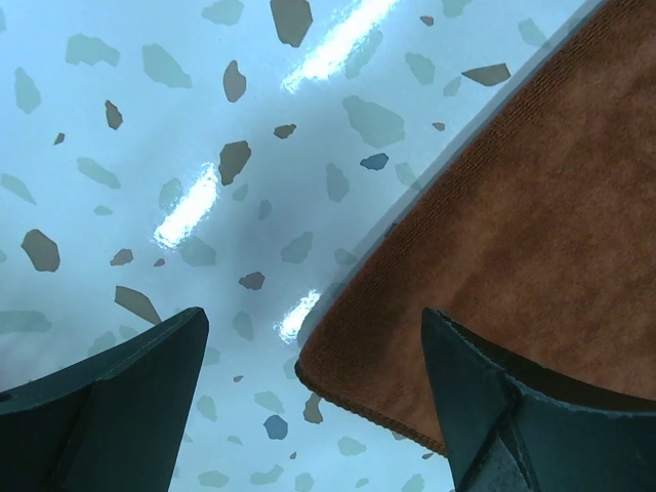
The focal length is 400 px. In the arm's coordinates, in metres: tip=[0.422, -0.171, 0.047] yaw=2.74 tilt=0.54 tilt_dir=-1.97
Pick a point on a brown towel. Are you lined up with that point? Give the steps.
Brown towel: pixel (529, 243)
Going straight down, the gripper lands at: (315, 283)
Offset right in the image ≈ 0.090 m
Offset up in the image ≈ 0.021 m
Image right, in the arm's axes = (cos(yaw), sin(yaw)) = (cos(2.74), sin(2.74)) = (-0.920, 0.391)
Image up, in the arm's axes = (-sin(yaw), cos(yaw)) = (-0.391, -0.920)
Move = offset right × image right + offset up × image up = 0.090 × (-0.920, 0.391) + 0.021 × (-0.391, -0.920) = (-0.091, 0.016) m
Goal = tip + move = (0.422, -0.171) + (-0.091, 0.016) = (0.331, -0.155) m
Distance to move = √((-0.091)² + 0.016²) = 0.092 m
Lined up (within 0.02 m)? 0.092 ≥ 0.02, so no
